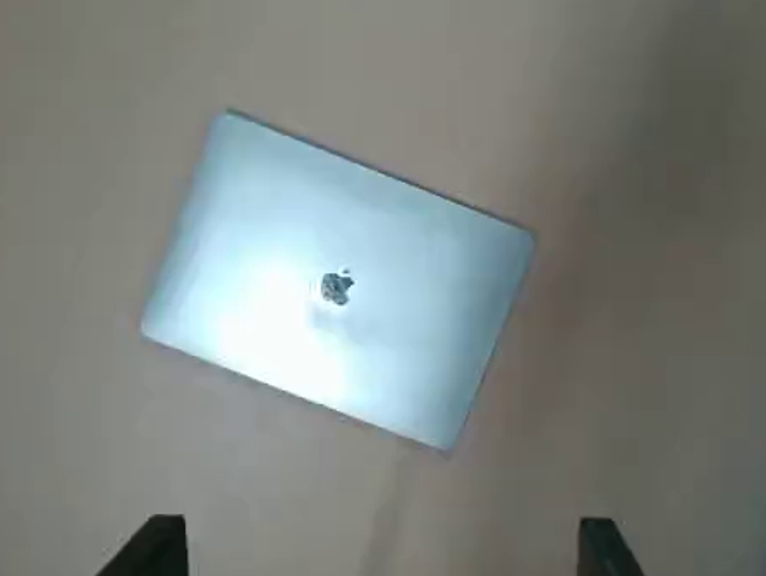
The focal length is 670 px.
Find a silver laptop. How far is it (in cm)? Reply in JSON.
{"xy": [325, 279], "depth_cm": 60.4}
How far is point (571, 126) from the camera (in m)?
0.60
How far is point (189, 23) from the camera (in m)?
0.58
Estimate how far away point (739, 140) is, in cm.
60.2
